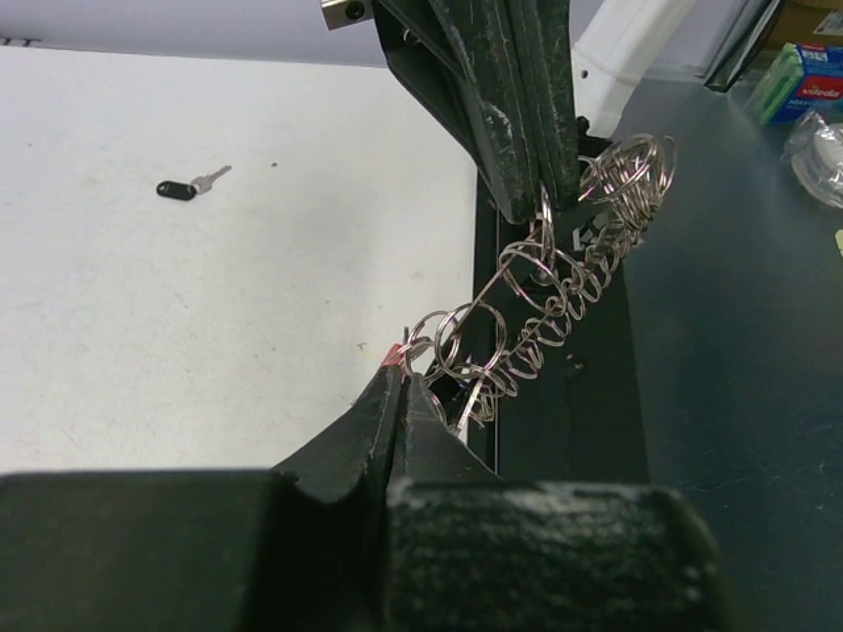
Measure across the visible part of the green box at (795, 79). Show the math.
True size ~ 8.4 cm
Edge pixels: (795, 45), (795, 119)
Apparent size = 119 - 45 = 74 px
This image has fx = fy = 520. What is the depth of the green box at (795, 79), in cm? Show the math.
Distance = focal length * true size / apparent size = 520 * 8.4 / 74 = 59.0 cm
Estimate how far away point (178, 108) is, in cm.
65.9
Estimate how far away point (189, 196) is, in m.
0.59
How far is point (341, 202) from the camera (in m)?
0.59
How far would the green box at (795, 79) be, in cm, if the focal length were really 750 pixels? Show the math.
Distance = focal length * true size / apparent size = 750 * 8.4 / 74 = 85.1 cm
